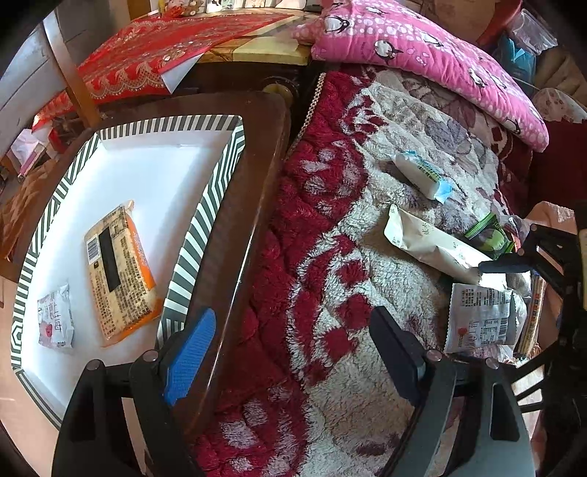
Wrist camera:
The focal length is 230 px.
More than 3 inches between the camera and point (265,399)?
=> Yes
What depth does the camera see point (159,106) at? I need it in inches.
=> Approximately 10.1 inches
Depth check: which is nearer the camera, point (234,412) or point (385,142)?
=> Point (234,412)
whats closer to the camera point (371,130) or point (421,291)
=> Point (421,291)
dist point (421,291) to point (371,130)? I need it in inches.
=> Approximately 8.4 inches
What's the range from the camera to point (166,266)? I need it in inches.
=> Approximately 6.2 inches
